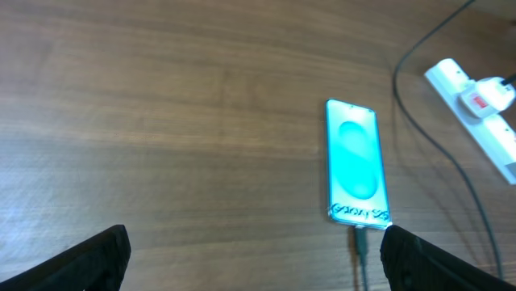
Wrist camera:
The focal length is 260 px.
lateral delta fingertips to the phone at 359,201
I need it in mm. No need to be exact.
Right: 104 mm
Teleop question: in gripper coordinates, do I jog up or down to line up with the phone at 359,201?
Down
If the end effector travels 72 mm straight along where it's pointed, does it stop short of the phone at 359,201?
Yep
